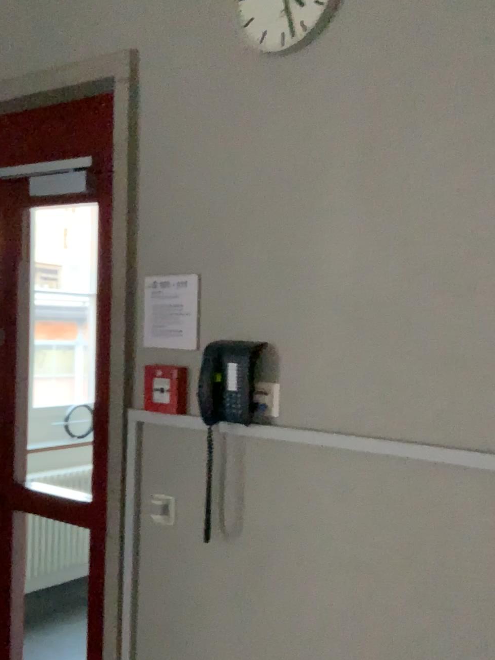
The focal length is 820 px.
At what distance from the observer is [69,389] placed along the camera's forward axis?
175 inches

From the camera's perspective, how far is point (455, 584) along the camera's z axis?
1.77 m

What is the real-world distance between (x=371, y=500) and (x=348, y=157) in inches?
32.2

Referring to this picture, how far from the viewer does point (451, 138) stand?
70.3 inches

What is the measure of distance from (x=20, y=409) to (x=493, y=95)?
196cm

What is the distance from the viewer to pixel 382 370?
1.89 m

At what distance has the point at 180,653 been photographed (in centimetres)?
231

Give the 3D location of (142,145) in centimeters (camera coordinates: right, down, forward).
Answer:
(-31, -54, 241)

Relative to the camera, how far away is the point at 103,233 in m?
2.48

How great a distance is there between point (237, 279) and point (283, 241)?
18 cm

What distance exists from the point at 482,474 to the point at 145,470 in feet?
3.41

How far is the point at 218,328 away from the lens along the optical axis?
7.29 feet

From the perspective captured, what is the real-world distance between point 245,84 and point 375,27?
399 millimetres

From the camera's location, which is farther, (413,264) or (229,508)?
(229,508)

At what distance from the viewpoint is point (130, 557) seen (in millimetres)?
2438

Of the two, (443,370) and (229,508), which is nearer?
(443,370)

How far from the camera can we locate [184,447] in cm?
229

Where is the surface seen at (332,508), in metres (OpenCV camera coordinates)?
(0.21, 0.44, 1.98)

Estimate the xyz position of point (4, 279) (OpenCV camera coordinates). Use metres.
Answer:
(-0.86, -0.18, 2.93)

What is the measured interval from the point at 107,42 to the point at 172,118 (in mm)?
378
